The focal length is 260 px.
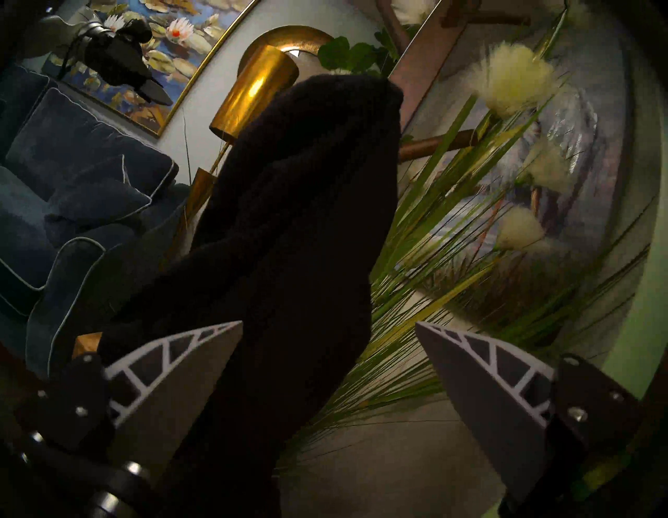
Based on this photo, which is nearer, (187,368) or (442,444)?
(187,368)

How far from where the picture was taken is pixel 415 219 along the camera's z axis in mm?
418

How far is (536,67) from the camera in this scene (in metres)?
0.217

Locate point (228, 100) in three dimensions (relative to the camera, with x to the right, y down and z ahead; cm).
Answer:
(-41.1, -63.5, 95.8)

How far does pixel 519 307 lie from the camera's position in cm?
50.0

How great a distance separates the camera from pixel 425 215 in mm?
426

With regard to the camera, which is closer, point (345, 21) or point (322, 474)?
point (322, 474)

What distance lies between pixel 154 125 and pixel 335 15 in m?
1.359

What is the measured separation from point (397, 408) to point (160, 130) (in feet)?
5.845

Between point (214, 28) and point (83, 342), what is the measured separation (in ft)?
5.718

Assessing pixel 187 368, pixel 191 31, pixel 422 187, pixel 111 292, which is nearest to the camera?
pixel 187 368

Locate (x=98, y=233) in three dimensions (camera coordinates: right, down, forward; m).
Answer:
(-0.715, -0.073, 0.680)

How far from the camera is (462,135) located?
337 millimetres

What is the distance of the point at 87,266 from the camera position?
62.6 cm

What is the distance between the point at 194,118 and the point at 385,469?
185.8 centimetres

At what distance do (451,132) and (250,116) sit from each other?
0.907 meters

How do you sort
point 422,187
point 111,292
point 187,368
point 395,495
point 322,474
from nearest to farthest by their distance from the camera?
point 187,368 → point 422,187 → point 395,495 → point 322,474 → point 111,292

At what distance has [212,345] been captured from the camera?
3.47 inches

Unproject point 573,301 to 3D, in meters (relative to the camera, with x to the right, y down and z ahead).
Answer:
(0.449, 0.082, 0.391)

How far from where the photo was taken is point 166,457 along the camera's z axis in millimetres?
61

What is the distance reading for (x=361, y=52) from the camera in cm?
108.5

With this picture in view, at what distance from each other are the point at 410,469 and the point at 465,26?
0.870 metres
